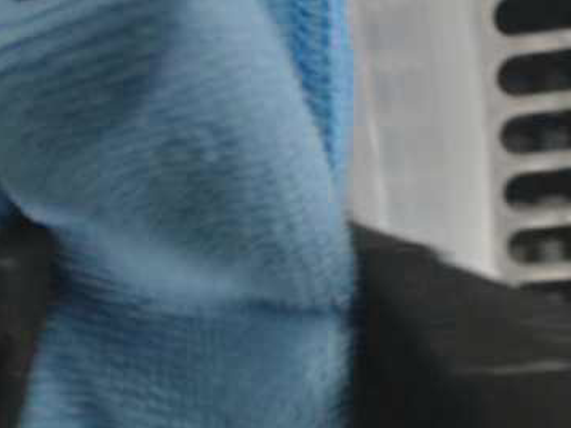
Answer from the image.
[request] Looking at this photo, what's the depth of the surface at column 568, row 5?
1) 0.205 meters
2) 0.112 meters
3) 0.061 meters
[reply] 1)
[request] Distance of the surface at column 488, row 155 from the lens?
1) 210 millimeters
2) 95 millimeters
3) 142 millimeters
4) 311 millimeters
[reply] 1)
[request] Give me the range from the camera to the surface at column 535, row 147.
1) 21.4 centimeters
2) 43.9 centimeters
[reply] 1)
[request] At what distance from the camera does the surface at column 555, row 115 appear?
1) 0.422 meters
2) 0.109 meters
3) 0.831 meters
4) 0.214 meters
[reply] 4)
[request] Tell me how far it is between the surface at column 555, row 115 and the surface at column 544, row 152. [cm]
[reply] 0.8 centimeters
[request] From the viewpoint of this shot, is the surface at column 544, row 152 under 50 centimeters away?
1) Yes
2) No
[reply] 1)
